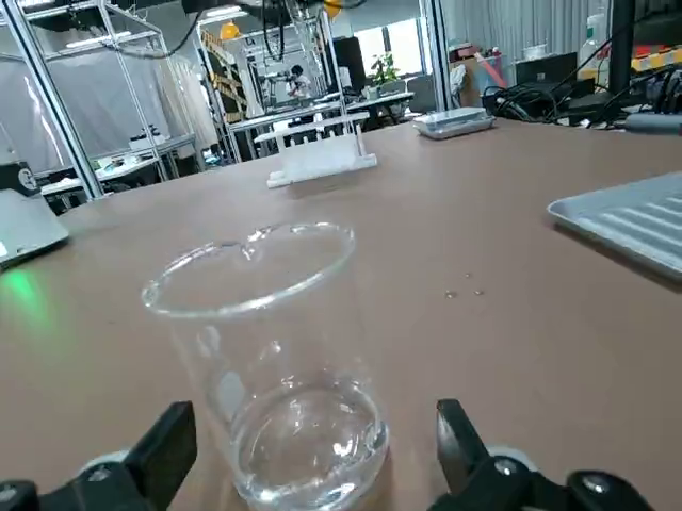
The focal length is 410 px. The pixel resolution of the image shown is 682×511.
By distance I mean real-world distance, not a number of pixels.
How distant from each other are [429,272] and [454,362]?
0.12 m

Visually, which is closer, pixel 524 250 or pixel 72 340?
pixel 524 250

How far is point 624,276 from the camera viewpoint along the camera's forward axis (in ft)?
0.86

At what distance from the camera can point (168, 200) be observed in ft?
3.13

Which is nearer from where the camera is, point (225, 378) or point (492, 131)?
point (225, 378)

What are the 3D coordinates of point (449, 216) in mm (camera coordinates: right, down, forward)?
(115, -44, 444)

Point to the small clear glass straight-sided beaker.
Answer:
[281,367]

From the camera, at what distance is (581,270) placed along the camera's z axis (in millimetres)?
281

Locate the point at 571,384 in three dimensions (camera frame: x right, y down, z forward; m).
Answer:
(0.107, 0.059, 0.191)

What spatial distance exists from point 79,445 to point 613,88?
1.17 metres

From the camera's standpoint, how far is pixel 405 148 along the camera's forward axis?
2.984ft

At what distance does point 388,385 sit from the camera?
21.8cm

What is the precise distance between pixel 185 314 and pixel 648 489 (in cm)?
17.3

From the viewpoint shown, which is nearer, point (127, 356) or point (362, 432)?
point (362, 432)

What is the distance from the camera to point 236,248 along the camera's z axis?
0.600 feet

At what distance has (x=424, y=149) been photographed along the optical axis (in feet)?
2.78

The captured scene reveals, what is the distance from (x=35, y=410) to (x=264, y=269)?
0.21m

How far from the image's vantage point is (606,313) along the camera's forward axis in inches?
9.15
